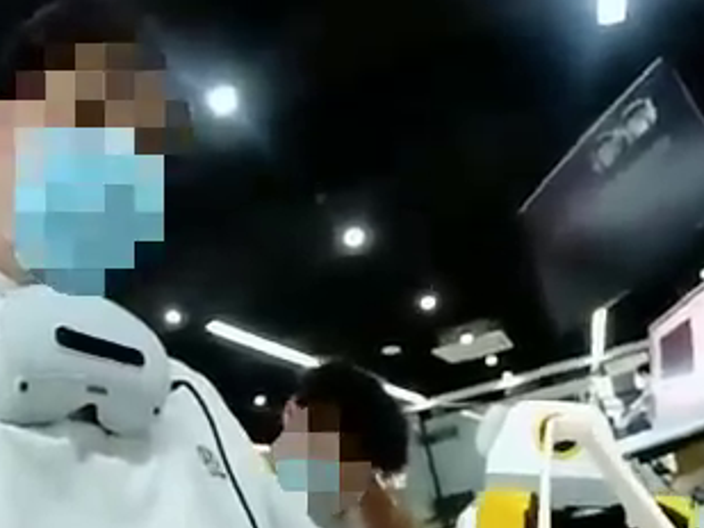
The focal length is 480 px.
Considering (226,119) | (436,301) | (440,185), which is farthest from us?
(436,301)

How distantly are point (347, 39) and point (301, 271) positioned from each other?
6.529 feet

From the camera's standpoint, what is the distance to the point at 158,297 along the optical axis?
377.8 centimetres

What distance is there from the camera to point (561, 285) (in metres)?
1.044

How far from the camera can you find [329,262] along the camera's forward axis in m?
3.627

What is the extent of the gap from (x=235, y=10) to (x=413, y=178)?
1533mm

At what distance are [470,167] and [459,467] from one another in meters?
3.339

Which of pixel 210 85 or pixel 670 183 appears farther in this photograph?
pixel 210 85

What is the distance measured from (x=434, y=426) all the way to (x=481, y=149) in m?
3.330

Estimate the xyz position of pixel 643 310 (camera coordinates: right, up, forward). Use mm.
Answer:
(3093, -445, 4452)

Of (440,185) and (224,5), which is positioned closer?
(224,5)

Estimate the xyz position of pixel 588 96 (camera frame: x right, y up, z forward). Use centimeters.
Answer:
(119.2, 96.3, 228.7)

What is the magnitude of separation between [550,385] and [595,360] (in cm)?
57.2

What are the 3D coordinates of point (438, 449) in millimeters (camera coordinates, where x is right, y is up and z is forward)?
(870, -1984, 4838)

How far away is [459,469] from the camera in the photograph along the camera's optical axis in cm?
467.4

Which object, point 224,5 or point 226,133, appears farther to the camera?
point 226,133

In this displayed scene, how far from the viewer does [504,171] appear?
285.7 centimetres

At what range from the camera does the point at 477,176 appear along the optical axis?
2893mm

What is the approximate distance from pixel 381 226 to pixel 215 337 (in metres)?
2.056

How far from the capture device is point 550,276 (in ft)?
3.587

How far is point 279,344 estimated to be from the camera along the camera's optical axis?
4599 millimetres

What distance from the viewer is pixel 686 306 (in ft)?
2.453

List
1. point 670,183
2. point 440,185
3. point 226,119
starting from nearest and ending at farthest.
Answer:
point 670,183, point 226,119, point 440,185
